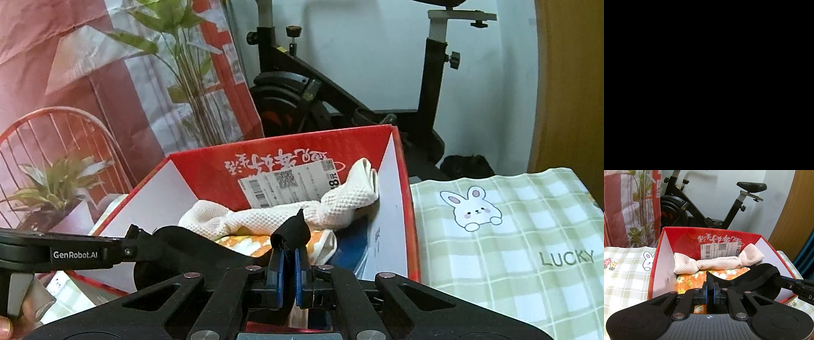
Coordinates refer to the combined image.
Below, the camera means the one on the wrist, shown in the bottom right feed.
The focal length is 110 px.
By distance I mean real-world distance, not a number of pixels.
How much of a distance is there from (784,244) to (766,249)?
0.476 metres

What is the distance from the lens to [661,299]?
3.21 inches

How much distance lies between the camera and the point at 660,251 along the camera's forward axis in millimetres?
192

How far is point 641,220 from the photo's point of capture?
1.882ft

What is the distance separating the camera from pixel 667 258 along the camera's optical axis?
0.235m

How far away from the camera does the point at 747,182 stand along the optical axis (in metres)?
0.653

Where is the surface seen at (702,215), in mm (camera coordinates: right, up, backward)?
(-58, 348, -890)

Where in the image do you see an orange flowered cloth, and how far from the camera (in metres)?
(689,282), 0.249 metres

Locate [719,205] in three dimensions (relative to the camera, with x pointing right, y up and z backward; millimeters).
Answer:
(115, 545, -1071)

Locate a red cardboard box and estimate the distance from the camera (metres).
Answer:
[659,262], 0.176 metres

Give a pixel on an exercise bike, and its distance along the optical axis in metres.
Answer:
[692,207], 0.854 metres

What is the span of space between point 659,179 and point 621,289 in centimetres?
75.6

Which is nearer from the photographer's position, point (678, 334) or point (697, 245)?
point (678, 334)

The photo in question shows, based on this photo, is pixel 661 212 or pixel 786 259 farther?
pixel 661 212

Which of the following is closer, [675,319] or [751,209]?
[675,319]

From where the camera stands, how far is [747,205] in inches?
40.79

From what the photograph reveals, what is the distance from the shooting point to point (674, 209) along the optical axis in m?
0.835

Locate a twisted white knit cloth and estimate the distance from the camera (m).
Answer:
[719,262], 0.280 m

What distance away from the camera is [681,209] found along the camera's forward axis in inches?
32.77

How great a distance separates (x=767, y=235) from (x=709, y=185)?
758mm

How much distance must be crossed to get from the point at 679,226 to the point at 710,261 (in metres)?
0.784
